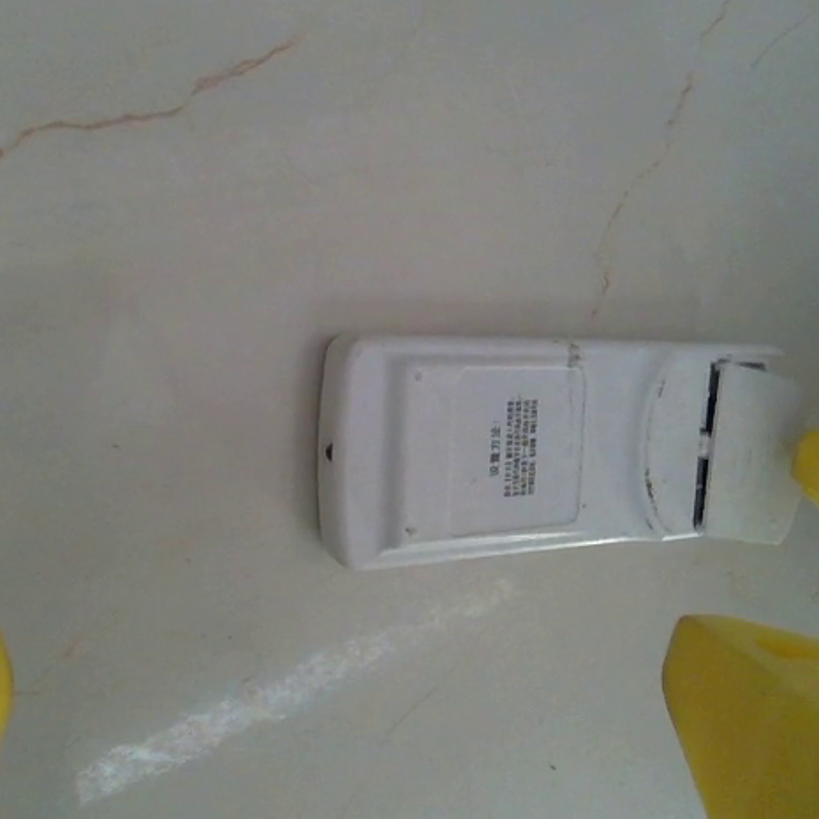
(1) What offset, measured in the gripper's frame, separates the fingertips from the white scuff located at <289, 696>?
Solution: left 11 millimetres, down 69 millimetres, forward 52 millimetres
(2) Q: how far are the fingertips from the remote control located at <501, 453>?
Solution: about 86 millimetres
